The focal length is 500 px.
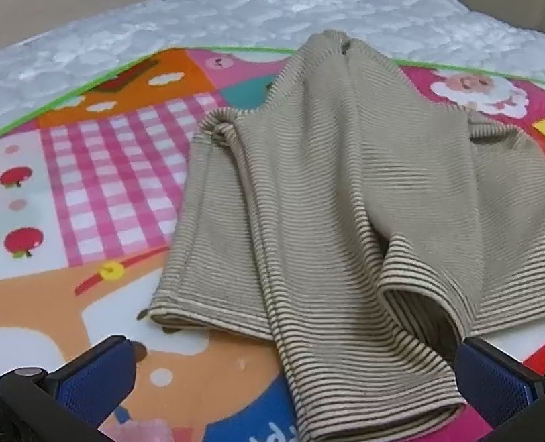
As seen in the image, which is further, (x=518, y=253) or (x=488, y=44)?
(x=488, y=44)

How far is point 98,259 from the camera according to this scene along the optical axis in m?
0.331

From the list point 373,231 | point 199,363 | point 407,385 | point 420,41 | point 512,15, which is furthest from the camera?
point 512,15

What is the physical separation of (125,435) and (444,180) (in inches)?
11.51

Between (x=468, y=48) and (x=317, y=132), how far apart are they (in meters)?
0.408

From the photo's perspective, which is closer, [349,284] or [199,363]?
[199,363]

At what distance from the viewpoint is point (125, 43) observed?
0.625m

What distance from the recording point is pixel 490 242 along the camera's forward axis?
33.9 cm

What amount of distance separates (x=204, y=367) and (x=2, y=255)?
16.7cm

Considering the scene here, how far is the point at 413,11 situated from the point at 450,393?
2.355 ft

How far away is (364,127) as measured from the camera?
0.407 metres

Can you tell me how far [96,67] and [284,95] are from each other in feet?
0.907

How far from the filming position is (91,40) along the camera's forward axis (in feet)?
2.102

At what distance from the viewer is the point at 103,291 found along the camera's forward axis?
30.9 centimetres

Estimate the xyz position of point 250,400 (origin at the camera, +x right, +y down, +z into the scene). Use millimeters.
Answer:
(-12, 97, 260)

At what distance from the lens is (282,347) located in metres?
0.273

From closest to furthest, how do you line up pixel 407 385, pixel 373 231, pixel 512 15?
1. pixel 407 385
2. pixel 373 231
3. pixel 512 15

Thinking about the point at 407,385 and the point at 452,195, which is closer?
the point at 407,385

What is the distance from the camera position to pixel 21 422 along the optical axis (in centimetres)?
7.7

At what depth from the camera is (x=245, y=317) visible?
0.291m

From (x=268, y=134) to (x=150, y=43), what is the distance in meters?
0.322

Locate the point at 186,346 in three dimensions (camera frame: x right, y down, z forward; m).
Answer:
(-0.050, 0.073, 0.285)

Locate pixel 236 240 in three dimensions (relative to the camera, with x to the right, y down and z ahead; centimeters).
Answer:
(-2.5, 1.4, 35.2)
